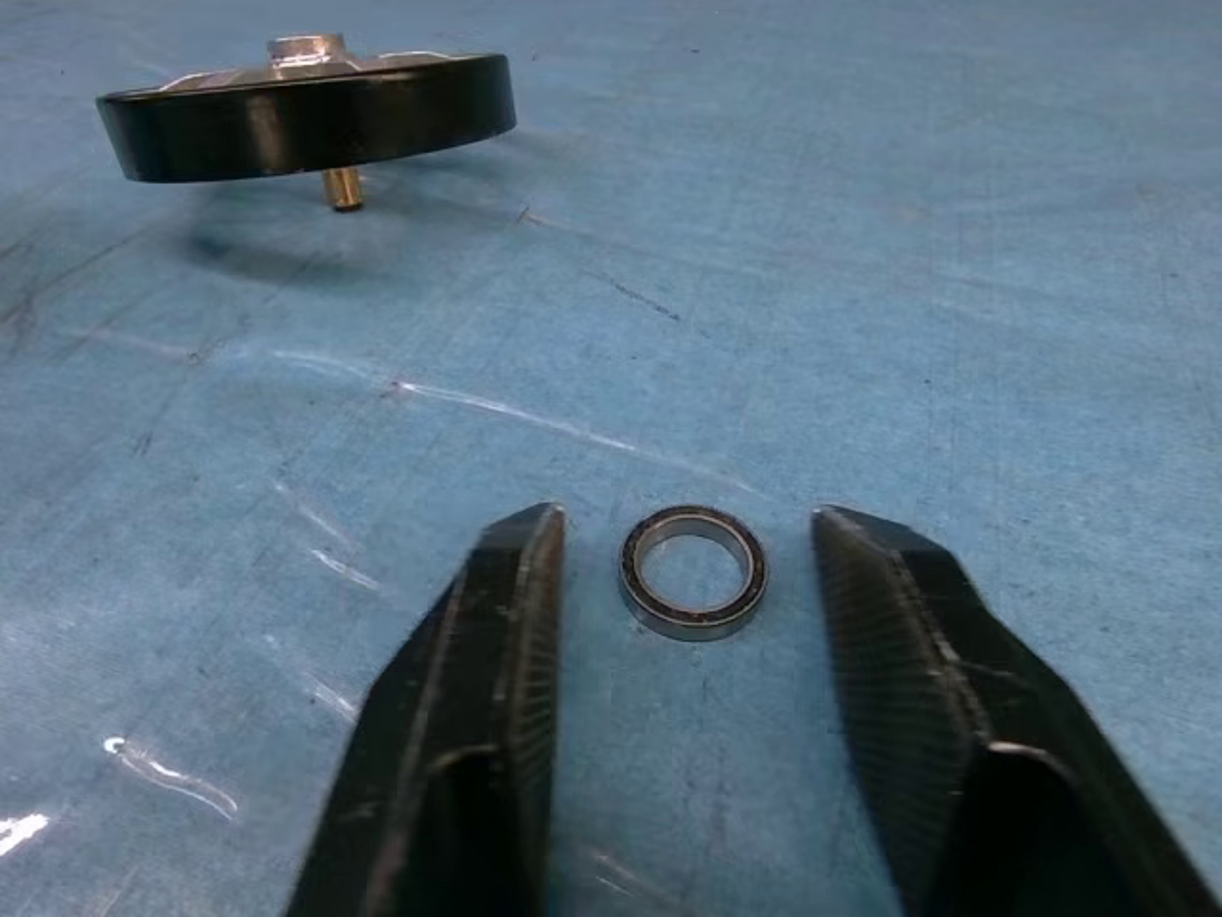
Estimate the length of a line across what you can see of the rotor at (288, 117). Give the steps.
True size ≈ 7.4 cm
Opposite edges: (100, 95), (483, 140)
Size in the image = sqrt((483 - 100)^2 + (140 - 95)^2) = 386 px
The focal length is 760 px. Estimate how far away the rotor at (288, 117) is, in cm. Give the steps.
Distance = focal length * true size / size in the image = 760 * 7.4 / 386 = 14.6 cm
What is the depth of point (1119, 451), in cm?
12.3
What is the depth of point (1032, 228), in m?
0.171
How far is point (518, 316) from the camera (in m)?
0.151
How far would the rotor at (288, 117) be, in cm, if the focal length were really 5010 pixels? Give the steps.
Distance = focal length * true size / size in the image = 5010 * 7.4 / 386 = 96.0 cm
